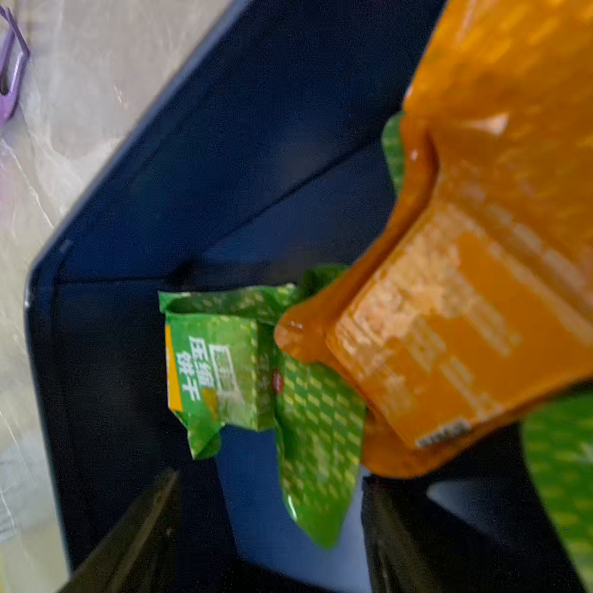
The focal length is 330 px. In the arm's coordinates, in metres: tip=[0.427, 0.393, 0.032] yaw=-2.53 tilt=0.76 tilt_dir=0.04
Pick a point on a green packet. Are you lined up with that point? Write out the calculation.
Green packet: at (217, 375)
Where the gripper would land if lowered straight down: (273, 481)
Error right in the picture ~ -0.020 m
Error up in the picture ~ 0.027 m
Picture right, in the arm's axes = (cos(yaw), sin(yaw)) = (cos(-2.53), sin(-2.53)) = (-0.819, -0.574)
Picture up, in the arm's axes = (-sin(yaw), cos(yaw)) = (0.574, -0.819)
Move = error right * picture right + error up * picture up = -0.020 * (-0.819, -0.574) + 0.027 * (0.574, -0.819) = (0.032, -0.011) m
Goal = tip + move = (0.427, 0.393) + (0.032, -0.011) = (0.459, 0.382) m
Distance to move = sqrt(0.032**2 + (-0.011)**2) = 0.034 m
Lined up (within 0.02 m)? 0.034 >= 0.02, so no
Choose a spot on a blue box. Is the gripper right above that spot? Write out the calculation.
Blue box: at (99, 385)
Where the gripper would land if lowered straight down: (273, 481)
Error right in the picture ~ -0.056 m
Error up in the picture ~ 0.021 m
Picture right, in the arm's axes = (cos(yaw), sin(yaw)) = (cos(-2.53), sin(-2.53)) = (-0.819, -0.574)
Picture up, in the arm's axes = (-sin(yaw), cos(yaw)) = (0.574, -0.819)
Move = error right * picture right + error up * picture up = -0.056 * (-0.819, -0.574) + 0.021 * (0.574, -0.819) = (0.058, 0.015) m
Goal = tip + move = (0.427, 0.393) + (0.058, 0.015) = (0.485, 0.408) m
Distance to move = sqrt(0.058**2 + 0.015**2) = 0.060 m
Lined up (within 0.02 m)? 0.060 >= 0.02, so no
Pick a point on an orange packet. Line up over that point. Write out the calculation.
Orange packet: at (475, 334)
Where the gripper would land if lowered straight down: (273, 481)
Error right in the picture ~ 0.048 m
Error up in the picture ~ 0.048 m
Picture right, in the arm's axes = (cos(yaw), sin(yaw)) = (cos(-2.53), sin(-2.53)) = (-0.819, -0.574)
Picture up, in the arm's axes = (-sin(yaw), cos(yaw)) = (0.574, -0.819)
Move = error right * picture right + error up * picture up = 0.048 * (-0.819, -0.574) + 0.048 * (0.574, -0.819) = (-0.012, -0.067) m
Goal = tip + move = (0.427, 0.393) + (-0.012, -0.067) = (0.415, 0.326) m
Distance to move = sqrt((-0.012)**2 + (-0.067)**2) = 0.068 m
Already lined up (within 0.02 m)? 0.068 >= 0.02, so no
